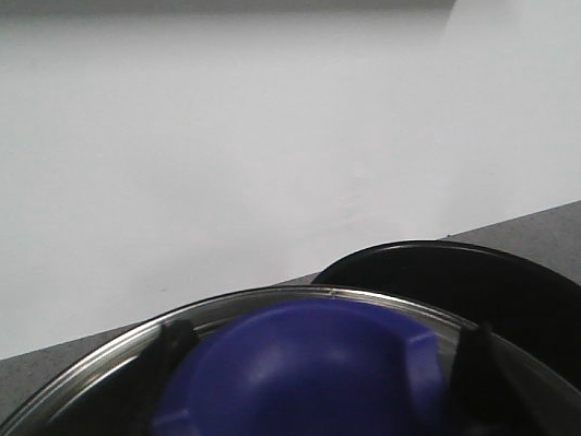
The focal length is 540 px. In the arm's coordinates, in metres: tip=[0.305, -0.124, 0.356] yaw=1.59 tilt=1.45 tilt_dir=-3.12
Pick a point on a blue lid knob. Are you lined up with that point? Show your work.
Blue lid knob: at (303, 396)
Going straight down, the gripper lands at: (328, 361)
Error right in the picture ≈ -0.005 m
Error up in the picture ≈ -0.018 m
Picture right, in the arm's axes = (cos(yaw), sin(yaw)) = (cos(1.59), sin(1.59)) = (-0.019, 1.000)
Picture up, in the arm's axes = (-sin(yaw), cos(yaw)) = (-1.000, -0.019)
Move = error right · picture right + error up · picture up = -0.005 · (-0.019, 1.000) + (-0.018) · (-1.000, -0.019) = (0.018, -0.005) m
Target = tip + move = (0.305, -0.124) + (0.018, -0.005) = (0.323, -0.129) m
Length of the move = √(0.018² + (-0.005)²) = 0.019 m
Lined up (within 0.02 m)? 0.019 < 0.02, so yes
